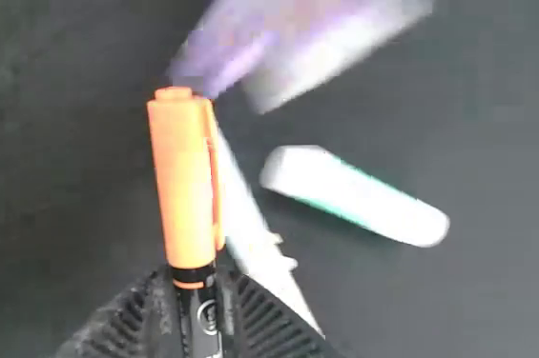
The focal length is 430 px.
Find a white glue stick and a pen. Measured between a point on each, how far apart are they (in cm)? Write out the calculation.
White glue stick: at (306, 173), depth ≈ 19.3 cm
Pen: at (181, 118), depth ≈ 10.6 cm
Gap across the image ≈ 4.7 cm
Depth gap = 19.3 − 10.6 = 8.7 cm
Distance = √(gap across the image² + depth gap²) = √(4.7² + 8.7²) = 9.9 cm
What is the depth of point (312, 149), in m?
0.206
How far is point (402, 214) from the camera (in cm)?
21.6
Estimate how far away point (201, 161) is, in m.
0.112
